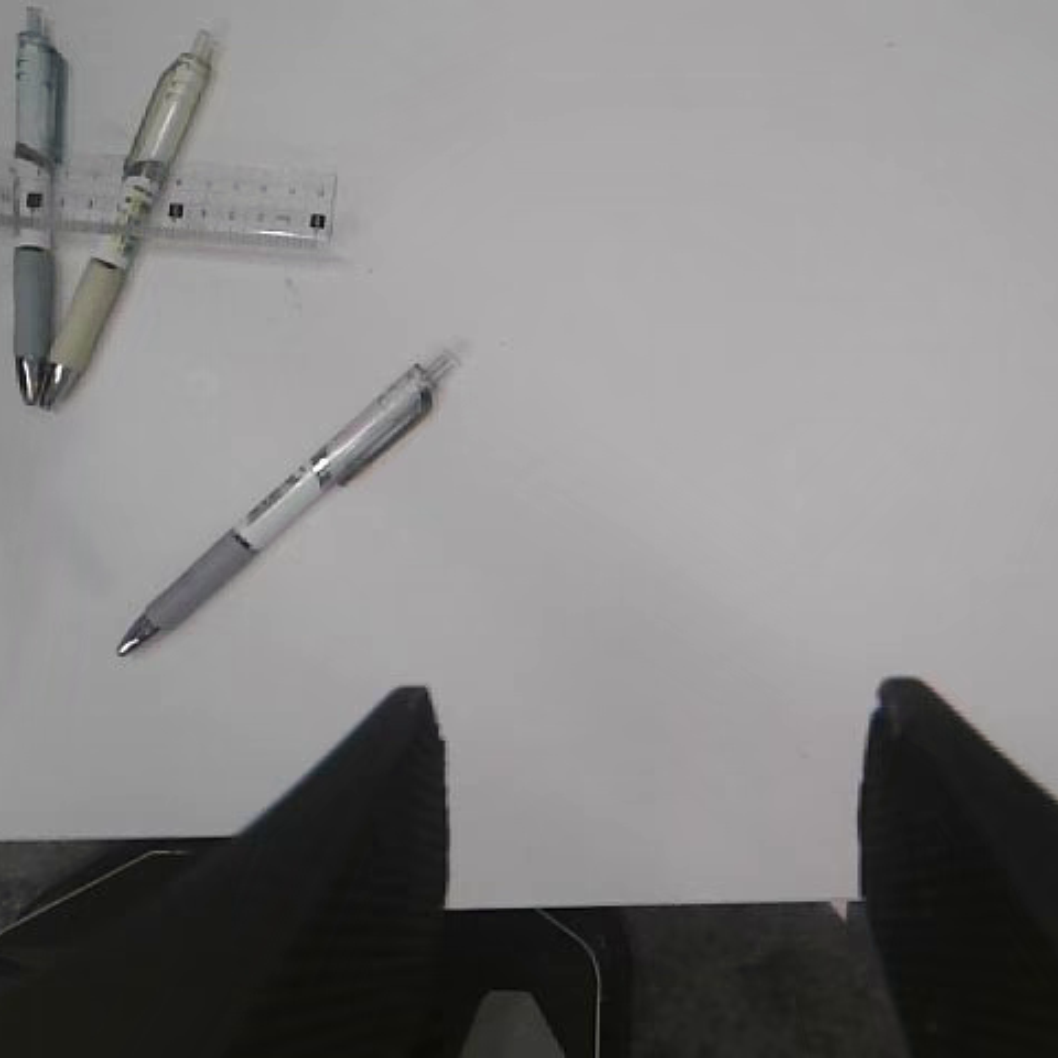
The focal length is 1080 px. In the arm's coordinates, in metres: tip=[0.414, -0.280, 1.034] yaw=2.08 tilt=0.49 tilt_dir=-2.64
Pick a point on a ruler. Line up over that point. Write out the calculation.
Ruler: pixel (210, 203)
Spot straight below the gripper: (633, 608)
Error right in the image ≈ -0.149 m
Error up in the image ≈ 0.145 m
Image right, in the arm's axes = (cos(yaw), sin(yaw)) = (cos(2.08), sin(2.08)) = (-0.487, 0.873)
Image up, in the arm's axes = (-sin(yaw), cos(yaw)) = (-0.873, -0.487)
Move = error right × image right + error up × image up = -0.149 × (-0.487, 0.873) + 0.145 × (-0.873, -0.487) = (-0.054, -0.201) m
Goal = tip + move = (0.414, -0.280) + (-0.054, -0.201) = (0.360, -0.481) m
Distance to move = √((-0.054)² + (-0.201)²) = 0.208 m
Already lined up (within 0.02 m)? 0.208 ≥ 0.02, so no
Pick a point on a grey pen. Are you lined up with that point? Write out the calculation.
Grey pen: pixel (40, 67)
Spot straight below the gripper: (633, 608)
Error right in the image ≈ -0.212 m
Error up in the image ≈ 0.196 m
Image right, in the arm's axes = (cos(yaw), sin(yaw)) = (cos(2.08), sin(2.08)) = (-0.487, 0.873)
Image up, in the arm's axes = (-sin(yaw), cos(yaw)) = (-0.873, -0.487)
Move = error right × image right + error up × image up = -0.212 × (-0.487, 0.873) + 0.196 × (-0.873, -0.487) = (-0.068, -0.281) m
Goal = tip + move = (0.414, -0.280) + (-0.068, -0.281) = (0.346, -0.561) m
Distance to move = √((-0.068)² + (-0.281)²) = 0.289 m
Lined up (within 0.02 m)? 0.289 ≥ 0.02, so no
